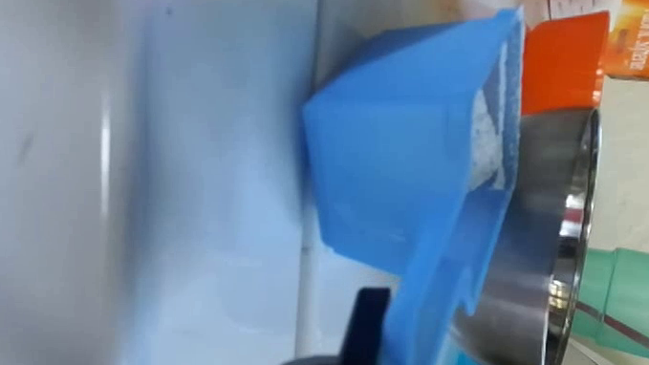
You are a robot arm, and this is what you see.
Question: Okay, how far behind point (71, 268) does point (315, 182) sit?
Answer: 5.3 centimetres.

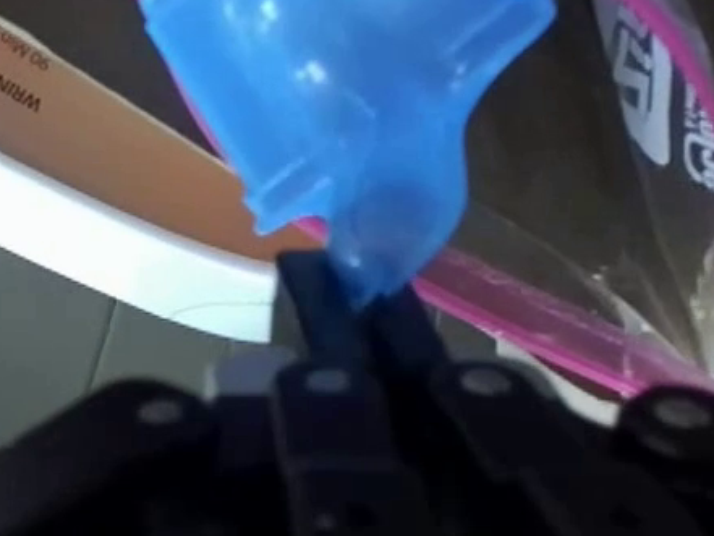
Question: Okay, how far behind point (369, 499) does point (123, 153) sit?
Answer: 26.2 centimetres.

